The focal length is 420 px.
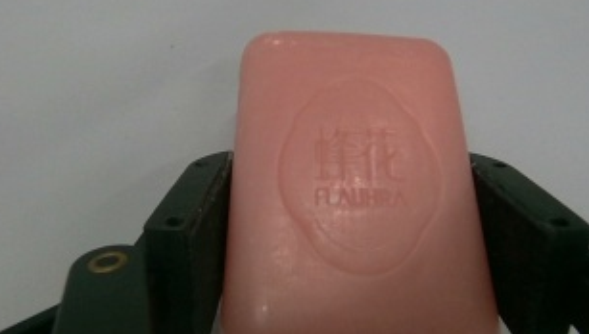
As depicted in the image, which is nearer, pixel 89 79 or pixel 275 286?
pixel 275 286

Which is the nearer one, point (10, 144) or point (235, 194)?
point (235, 194)

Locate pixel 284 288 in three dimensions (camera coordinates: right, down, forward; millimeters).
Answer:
(-2, 21, 72)

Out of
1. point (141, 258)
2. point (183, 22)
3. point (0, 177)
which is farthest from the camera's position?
point (183, 22)

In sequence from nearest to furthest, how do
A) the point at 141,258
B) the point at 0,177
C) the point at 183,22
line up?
1. the point at 141,258
2. the point at 0,177
3. the point at 183,22

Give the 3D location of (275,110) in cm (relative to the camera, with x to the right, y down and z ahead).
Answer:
(-0.4, -1.1, 8.3)

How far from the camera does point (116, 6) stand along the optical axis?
0.138 meters

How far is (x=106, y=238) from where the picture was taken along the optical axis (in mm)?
107

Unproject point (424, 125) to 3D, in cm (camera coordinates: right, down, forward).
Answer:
(2.6, -0.8, 8.3)

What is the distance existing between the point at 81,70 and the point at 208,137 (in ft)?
0.151

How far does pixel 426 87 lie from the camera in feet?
0.284

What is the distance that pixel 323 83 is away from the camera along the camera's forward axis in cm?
8.5

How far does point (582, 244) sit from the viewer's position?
0.215 feet

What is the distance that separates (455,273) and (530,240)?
14mm

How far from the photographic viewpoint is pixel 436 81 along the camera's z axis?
8.8 centimetres

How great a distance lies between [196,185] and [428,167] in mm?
45

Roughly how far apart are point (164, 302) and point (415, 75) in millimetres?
65

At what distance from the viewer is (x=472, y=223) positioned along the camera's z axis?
79 mm

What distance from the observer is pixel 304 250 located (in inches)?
2.91

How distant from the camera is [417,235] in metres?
0.075
